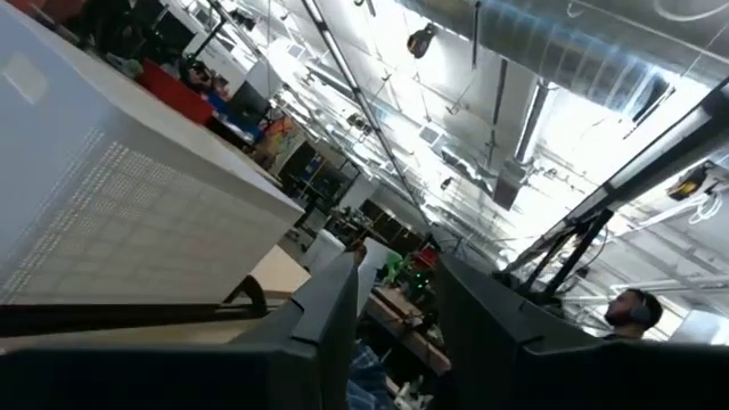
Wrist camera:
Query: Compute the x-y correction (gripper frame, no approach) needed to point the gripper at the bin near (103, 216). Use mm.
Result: 261 millimeters left, 70 millimeters down
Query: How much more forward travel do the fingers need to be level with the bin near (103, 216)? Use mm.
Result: 224 millimeters
